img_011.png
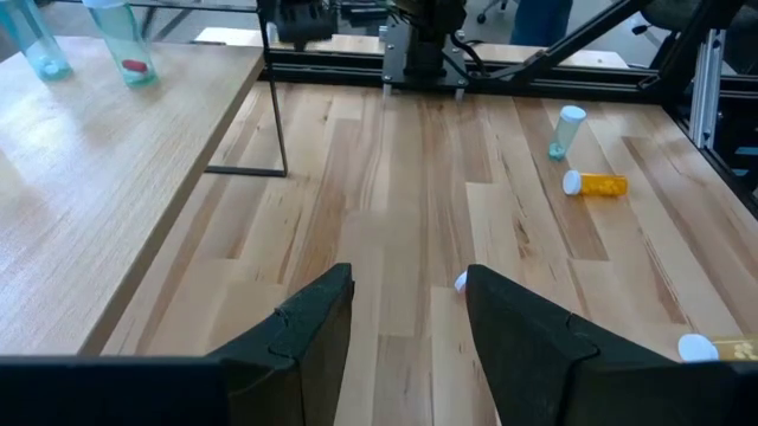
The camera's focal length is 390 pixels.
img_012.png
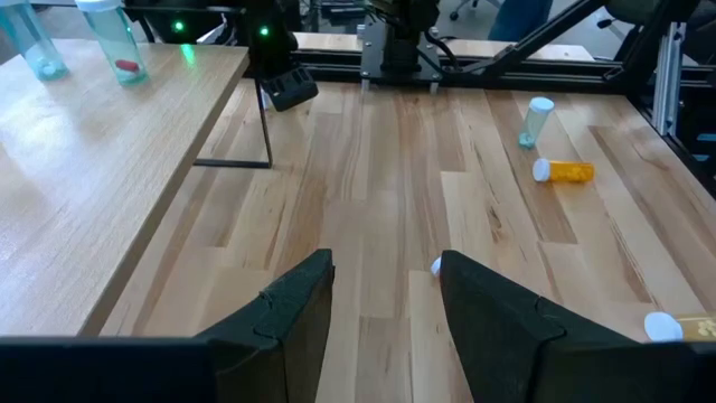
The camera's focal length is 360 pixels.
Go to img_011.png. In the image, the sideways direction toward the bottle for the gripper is right.
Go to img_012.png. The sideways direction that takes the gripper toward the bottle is left.
